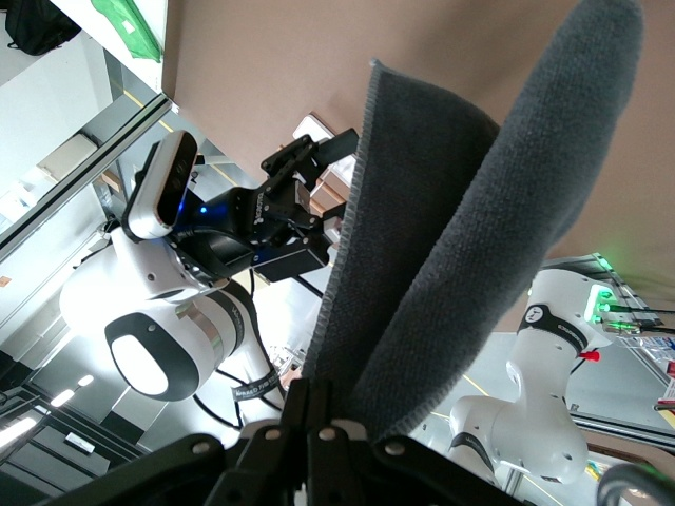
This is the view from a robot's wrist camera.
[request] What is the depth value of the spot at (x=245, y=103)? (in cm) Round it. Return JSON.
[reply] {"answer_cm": 101}
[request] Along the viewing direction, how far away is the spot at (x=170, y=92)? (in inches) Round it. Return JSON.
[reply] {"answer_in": 46}
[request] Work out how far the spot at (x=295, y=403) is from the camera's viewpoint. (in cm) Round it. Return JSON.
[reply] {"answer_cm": 14}
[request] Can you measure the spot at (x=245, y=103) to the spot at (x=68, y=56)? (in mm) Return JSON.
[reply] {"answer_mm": 1860}
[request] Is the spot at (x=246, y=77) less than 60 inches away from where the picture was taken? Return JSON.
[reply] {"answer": true}
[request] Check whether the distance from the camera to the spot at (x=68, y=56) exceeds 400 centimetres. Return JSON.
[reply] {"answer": false}
